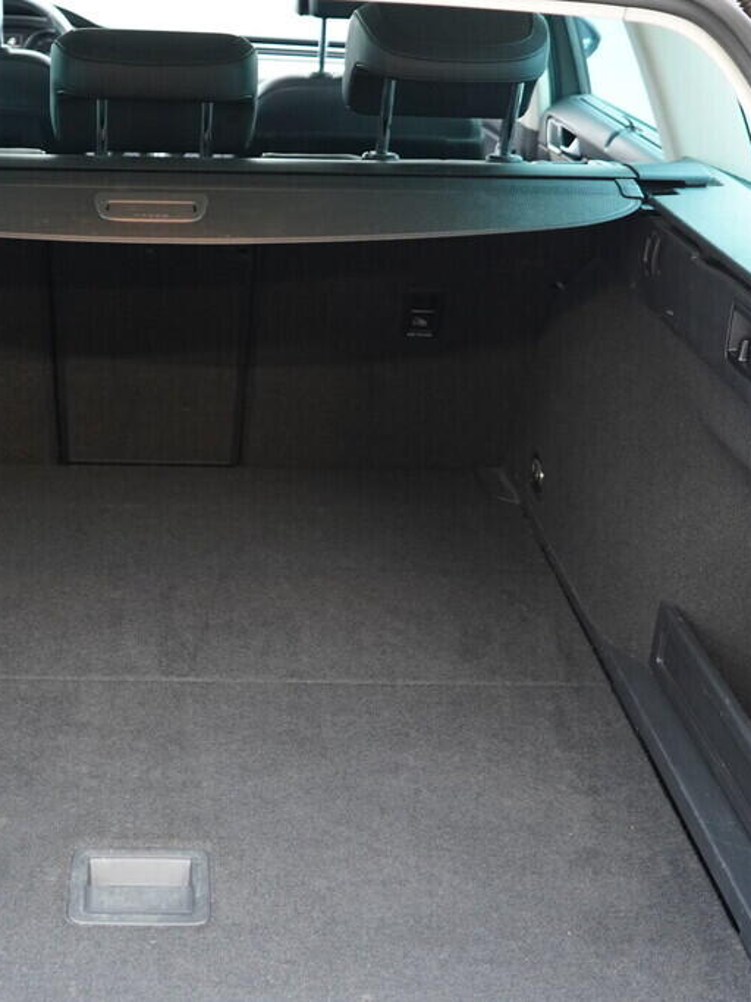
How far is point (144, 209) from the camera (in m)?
1.597
